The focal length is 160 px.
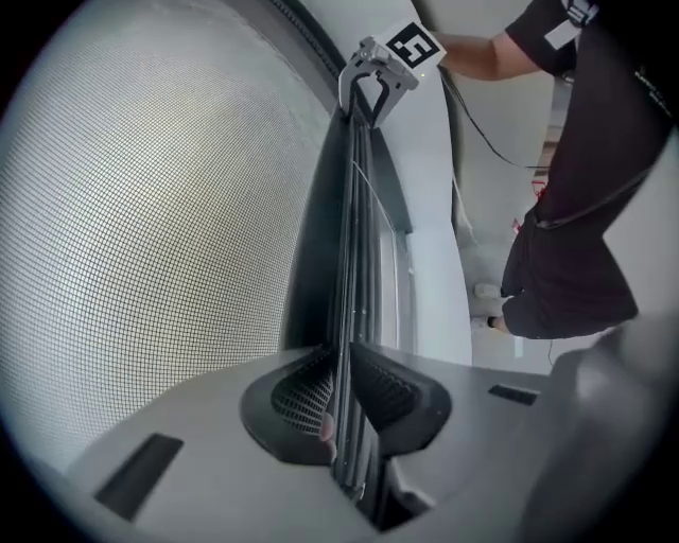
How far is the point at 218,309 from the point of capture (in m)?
0.115

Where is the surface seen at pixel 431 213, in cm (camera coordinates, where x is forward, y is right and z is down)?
(79.8, 51.3, -31.1)

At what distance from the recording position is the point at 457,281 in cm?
71.2

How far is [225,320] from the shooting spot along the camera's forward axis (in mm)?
119

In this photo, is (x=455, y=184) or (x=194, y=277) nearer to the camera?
(x=194, y=277)

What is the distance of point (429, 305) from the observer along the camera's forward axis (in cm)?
74.8

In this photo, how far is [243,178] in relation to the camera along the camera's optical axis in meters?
0.146

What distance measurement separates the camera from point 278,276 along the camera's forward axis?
178mm

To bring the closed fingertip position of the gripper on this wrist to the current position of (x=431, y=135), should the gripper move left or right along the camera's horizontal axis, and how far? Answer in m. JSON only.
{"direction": "right", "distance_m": 0.320}

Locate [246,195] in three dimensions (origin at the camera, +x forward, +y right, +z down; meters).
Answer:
(0.149, -0.099, -0.079)

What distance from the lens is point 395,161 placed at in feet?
1.832

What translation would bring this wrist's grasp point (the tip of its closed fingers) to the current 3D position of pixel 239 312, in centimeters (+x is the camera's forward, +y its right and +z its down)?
(2.2, -10.0, -1.3)

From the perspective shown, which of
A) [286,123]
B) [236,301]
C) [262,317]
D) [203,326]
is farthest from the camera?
[286,123]

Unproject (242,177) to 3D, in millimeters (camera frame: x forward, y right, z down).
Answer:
(145, -105, -100)

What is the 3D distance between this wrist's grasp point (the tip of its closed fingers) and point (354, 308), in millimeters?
73

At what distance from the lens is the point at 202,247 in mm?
109

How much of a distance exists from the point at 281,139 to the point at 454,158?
2.215ft

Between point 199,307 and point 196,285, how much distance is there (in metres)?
0.017

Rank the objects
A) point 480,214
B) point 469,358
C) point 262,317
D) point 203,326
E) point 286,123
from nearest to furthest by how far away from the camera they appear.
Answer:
point 203,326
point 262,317
point 286,123
point 469,358
point 480,214

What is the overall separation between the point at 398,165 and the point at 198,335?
0.764m

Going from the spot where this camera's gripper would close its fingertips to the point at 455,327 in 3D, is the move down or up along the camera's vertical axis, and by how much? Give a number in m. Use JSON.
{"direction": "down", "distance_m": 0.226}

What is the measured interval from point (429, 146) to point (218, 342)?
772 mm

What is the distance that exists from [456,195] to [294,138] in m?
0.785

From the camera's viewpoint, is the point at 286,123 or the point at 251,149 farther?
the point at 286,123

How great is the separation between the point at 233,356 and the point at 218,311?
0.044 meters

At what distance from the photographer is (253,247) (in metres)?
0.153

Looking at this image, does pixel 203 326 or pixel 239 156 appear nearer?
pixel 203 326
